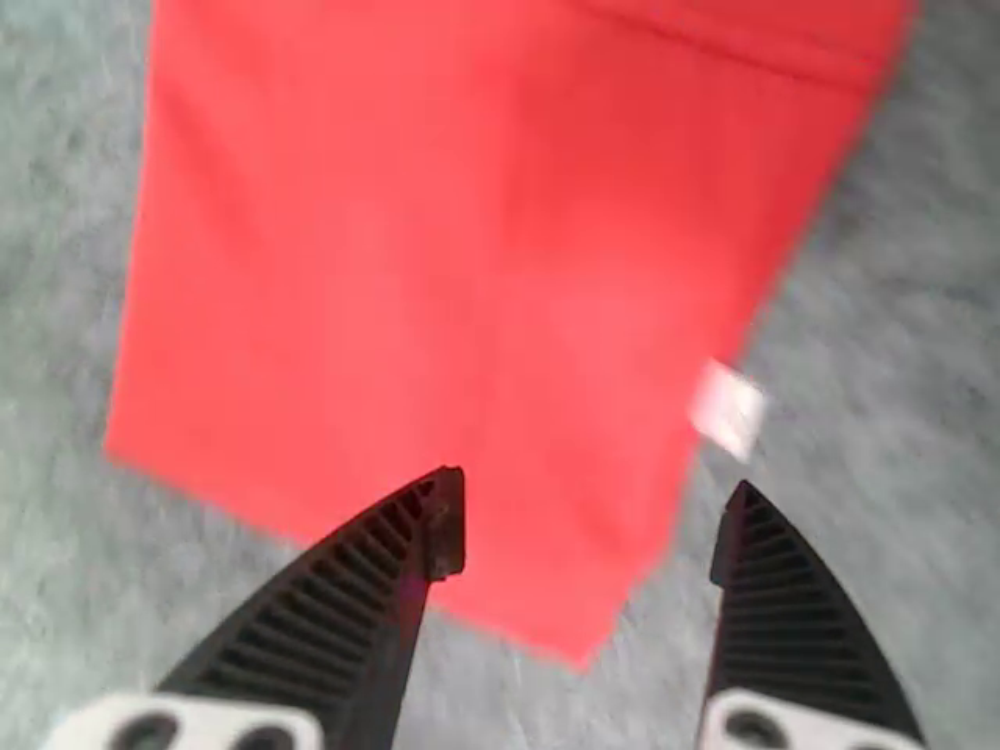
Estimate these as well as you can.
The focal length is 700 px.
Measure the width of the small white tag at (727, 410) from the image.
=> approx. 1.9 cm
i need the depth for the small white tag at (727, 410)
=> approx. 18.7 cm
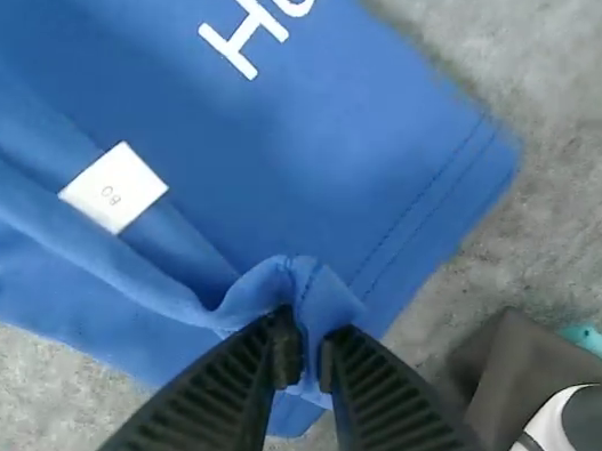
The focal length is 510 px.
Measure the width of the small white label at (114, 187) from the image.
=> approx. 2.4 cm
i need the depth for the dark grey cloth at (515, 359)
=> approx. 17.8 cm
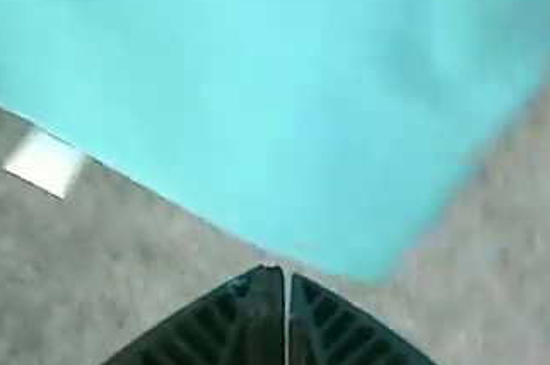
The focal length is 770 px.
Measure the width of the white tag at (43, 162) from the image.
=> approx. 1.8 cm
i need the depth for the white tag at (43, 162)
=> approx. 21.4 cm
